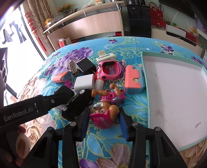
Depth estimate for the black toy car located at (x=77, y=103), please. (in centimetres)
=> Depth: 13.4cm.
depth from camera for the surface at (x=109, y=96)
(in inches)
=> I'd estimate 5.0in.
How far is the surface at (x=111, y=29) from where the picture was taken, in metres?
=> Somewhere near 1.091m.
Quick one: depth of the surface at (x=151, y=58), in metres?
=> The surface at (x=151, y=58) sits about 0.185m away.
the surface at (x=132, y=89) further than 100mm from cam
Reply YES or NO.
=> YES.
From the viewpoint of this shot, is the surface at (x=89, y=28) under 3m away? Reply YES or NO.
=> YES.
